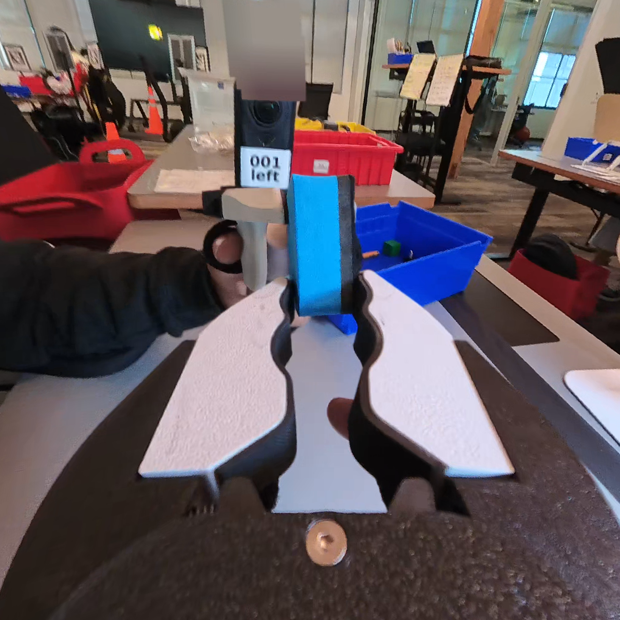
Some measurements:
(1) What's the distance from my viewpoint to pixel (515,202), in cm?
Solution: 368.5 centimeters.
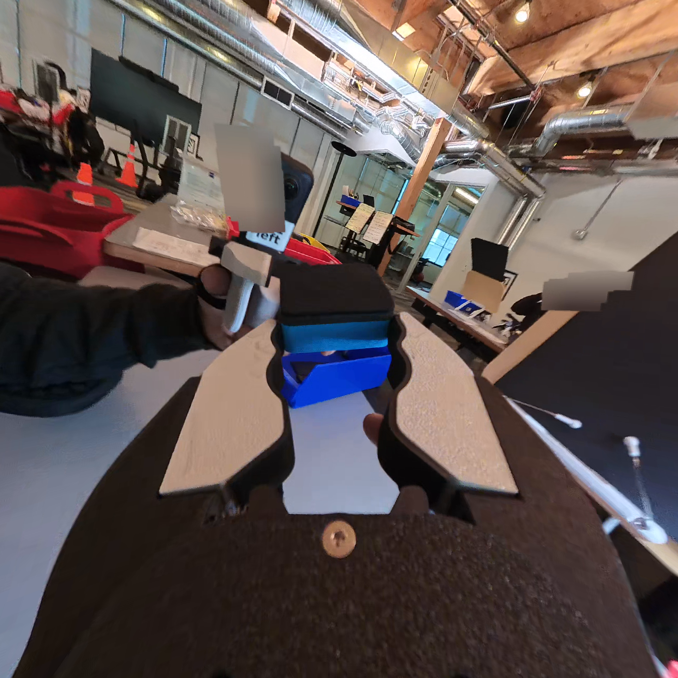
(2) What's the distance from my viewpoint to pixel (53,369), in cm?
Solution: 29.5 centimeters.
